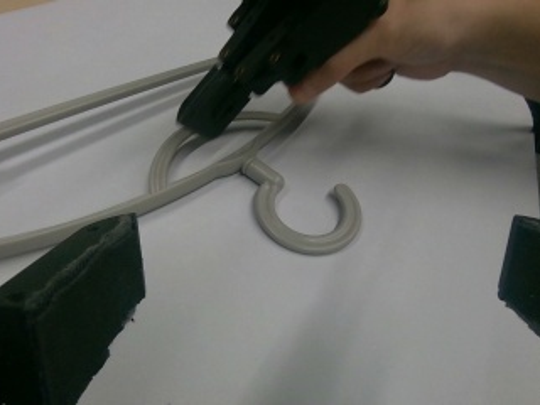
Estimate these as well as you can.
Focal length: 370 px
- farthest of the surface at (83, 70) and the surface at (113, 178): the surface at (83, 70)
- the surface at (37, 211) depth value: 8.1 in
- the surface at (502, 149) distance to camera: 12.5 in
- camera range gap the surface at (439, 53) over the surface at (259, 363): 1.8 in
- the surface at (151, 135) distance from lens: 10.4 in
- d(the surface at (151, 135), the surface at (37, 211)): 3.5 in
